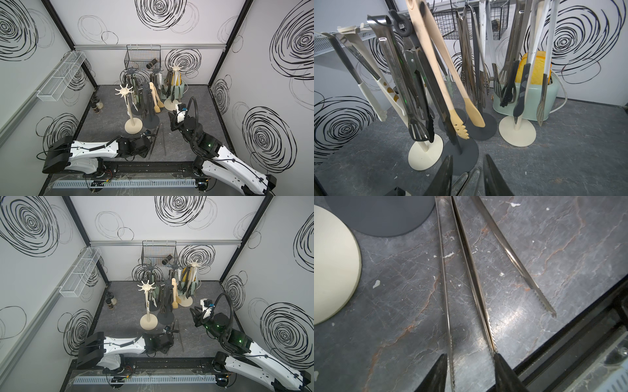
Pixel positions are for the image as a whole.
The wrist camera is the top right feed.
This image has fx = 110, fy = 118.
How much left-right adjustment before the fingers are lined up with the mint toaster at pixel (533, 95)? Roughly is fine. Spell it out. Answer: twenty-three centimetres to the right
